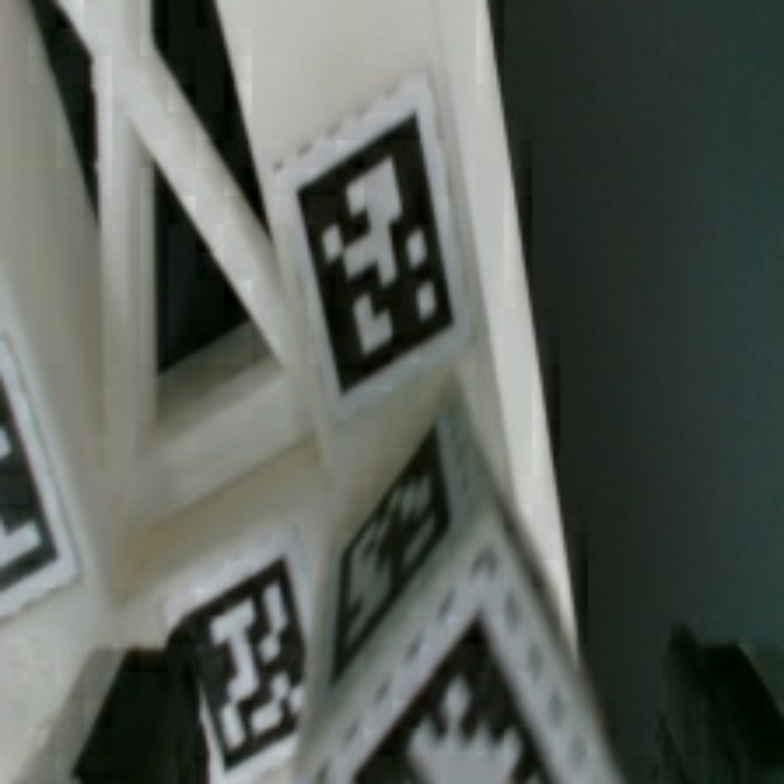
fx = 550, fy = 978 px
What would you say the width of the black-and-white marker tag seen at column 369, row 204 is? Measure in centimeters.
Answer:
~2.3 cm
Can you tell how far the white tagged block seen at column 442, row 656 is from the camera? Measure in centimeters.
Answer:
~6.4 cm
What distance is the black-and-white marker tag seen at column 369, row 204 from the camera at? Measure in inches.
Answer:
~3.3 in
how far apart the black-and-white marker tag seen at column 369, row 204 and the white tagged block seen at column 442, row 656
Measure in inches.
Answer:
~1.5 in
